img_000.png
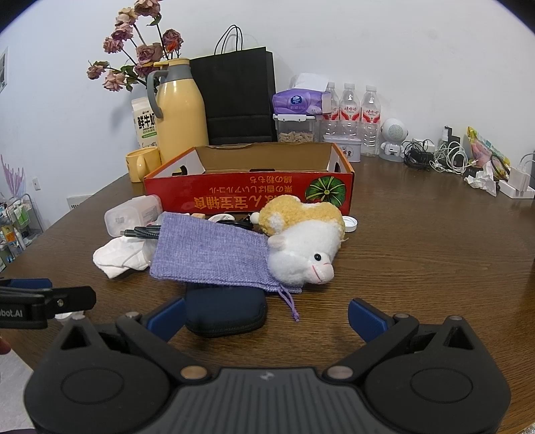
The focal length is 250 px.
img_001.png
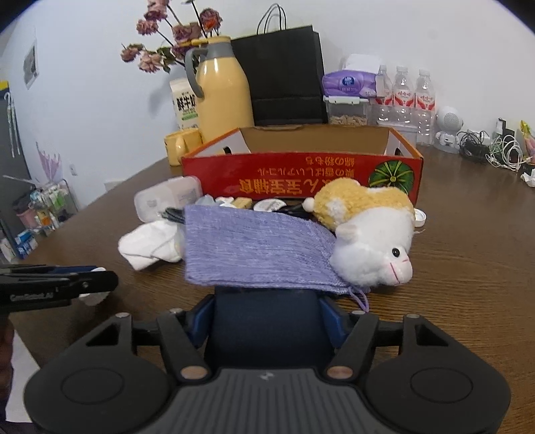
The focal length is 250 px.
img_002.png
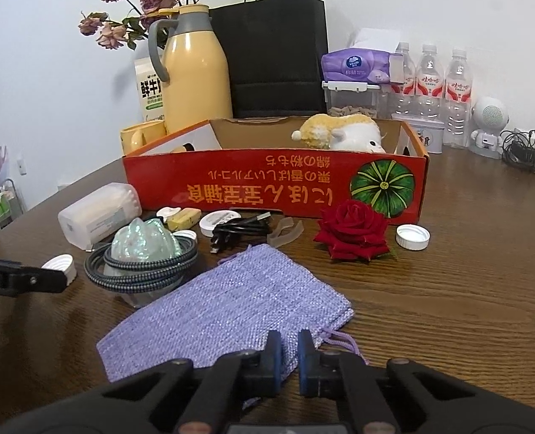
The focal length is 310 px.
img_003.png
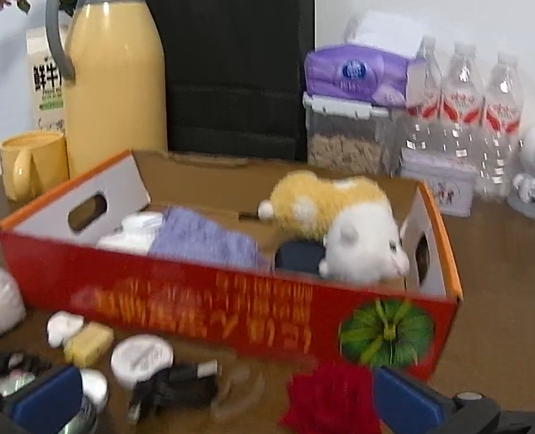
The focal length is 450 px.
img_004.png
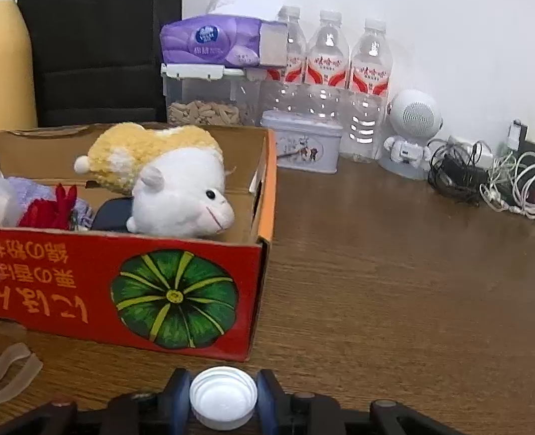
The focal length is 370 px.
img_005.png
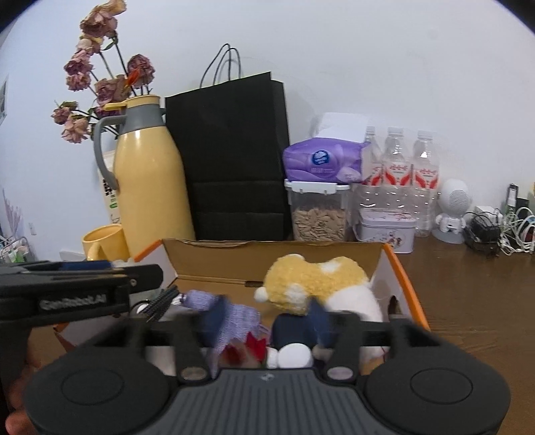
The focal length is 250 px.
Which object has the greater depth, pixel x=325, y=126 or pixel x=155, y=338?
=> pixel x=325, y=126
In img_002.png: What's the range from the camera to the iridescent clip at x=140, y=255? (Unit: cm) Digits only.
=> 19.8
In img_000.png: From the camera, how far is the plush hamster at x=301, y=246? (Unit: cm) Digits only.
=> 21.9
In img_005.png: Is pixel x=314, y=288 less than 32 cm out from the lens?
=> Yes.
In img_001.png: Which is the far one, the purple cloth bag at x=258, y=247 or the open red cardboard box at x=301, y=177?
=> open red cardboard box
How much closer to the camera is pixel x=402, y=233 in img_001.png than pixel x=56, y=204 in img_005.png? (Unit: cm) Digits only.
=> 68.1
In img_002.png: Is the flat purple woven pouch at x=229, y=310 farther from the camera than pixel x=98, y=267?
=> No.
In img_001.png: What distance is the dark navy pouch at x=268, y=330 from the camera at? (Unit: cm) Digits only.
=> 11.2
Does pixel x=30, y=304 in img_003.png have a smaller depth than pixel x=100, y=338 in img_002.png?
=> No.
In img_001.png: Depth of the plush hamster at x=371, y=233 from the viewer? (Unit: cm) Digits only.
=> 16.4
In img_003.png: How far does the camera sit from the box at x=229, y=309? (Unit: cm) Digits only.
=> 27.4
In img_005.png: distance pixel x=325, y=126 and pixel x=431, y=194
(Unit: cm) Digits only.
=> 25.3
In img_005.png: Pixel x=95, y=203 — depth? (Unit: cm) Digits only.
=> 75.3
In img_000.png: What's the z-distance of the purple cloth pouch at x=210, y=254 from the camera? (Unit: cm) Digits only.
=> 23.4
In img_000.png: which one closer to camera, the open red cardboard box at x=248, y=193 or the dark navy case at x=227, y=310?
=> dark navy case
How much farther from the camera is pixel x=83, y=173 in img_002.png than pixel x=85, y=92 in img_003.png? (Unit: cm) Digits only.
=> 63.6
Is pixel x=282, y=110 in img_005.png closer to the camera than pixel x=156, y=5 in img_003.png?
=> Yes.
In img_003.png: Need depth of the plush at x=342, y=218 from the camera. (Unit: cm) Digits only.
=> 33.4
